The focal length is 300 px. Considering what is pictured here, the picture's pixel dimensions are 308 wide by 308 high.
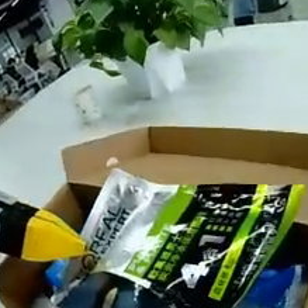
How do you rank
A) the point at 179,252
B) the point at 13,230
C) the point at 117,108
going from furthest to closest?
1. the point at 117,108
2. the point at 13,230
3. the point at 179,252

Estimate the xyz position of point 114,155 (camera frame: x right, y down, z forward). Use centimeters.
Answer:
(-5.3, 0.1, 40.3)

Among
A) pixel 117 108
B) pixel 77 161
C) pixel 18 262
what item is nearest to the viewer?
pixel 18 262

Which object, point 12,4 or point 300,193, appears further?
point 12,4

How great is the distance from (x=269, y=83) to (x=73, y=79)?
3.785 ft

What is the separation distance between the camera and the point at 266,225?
135 mm

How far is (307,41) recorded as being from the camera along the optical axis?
0.69 m

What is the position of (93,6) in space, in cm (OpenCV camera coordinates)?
(-12.9, -29.2, 53.0)

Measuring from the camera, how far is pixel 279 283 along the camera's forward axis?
0.17 m

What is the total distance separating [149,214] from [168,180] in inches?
5.26

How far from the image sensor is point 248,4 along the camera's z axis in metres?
3.73

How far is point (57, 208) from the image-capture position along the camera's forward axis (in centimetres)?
33.0

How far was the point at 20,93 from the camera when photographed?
213.42 inches

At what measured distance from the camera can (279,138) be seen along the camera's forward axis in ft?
1.03

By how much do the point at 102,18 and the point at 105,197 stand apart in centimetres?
40.3

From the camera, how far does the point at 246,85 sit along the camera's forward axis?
0.57m

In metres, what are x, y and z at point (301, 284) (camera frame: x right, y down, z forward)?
(0.093, 0.083, 0.160)

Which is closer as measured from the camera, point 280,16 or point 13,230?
point 13,230

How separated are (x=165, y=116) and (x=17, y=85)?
577.0 centimetres

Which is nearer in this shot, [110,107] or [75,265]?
[75,265]

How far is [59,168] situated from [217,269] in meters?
0.54

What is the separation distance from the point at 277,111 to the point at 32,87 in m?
5.82

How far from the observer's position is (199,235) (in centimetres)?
15.4
